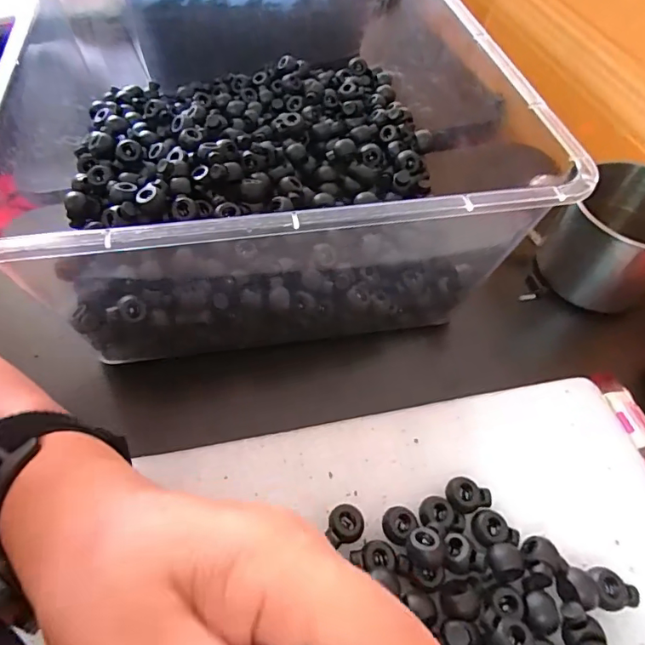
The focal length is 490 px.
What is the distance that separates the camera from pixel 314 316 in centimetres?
30.8

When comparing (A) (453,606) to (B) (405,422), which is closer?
(A) (453,606)

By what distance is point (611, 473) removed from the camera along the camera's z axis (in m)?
0.303

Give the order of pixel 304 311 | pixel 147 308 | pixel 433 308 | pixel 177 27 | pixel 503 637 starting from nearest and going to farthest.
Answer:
pixel 503 637 < pixel 147 308 < pixel 304 311 < pixel 433 308 < pixel 177 27

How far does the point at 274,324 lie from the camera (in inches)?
12.09

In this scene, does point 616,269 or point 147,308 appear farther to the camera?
point 616,269

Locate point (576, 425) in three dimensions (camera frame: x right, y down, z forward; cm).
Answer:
(15.1, 5.9, 31.5)

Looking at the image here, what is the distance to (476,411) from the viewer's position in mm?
313

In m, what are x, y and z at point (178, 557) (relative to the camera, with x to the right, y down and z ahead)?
(-0.036, 0.057, 0.124)

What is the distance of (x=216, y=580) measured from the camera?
0.397 feet

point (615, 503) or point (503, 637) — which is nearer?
point (503, 637)

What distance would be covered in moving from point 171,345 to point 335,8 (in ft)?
1.323

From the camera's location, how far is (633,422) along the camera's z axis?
31.9 cm

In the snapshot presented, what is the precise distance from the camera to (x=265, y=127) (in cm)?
36.5

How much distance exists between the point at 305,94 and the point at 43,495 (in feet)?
1.125

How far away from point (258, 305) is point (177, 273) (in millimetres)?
53

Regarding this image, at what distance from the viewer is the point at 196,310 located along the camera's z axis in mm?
278

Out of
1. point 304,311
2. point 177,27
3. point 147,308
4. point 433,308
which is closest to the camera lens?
point 147,308

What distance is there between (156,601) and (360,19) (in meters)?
0.558

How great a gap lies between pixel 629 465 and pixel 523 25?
17.11 inches

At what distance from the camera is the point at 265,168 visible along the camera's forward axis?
330 mm

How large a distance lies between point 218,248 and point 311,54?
35.5cm

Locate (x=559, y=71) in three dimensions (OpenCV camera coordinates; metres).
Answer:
(0.259, -0.280, 0.531)
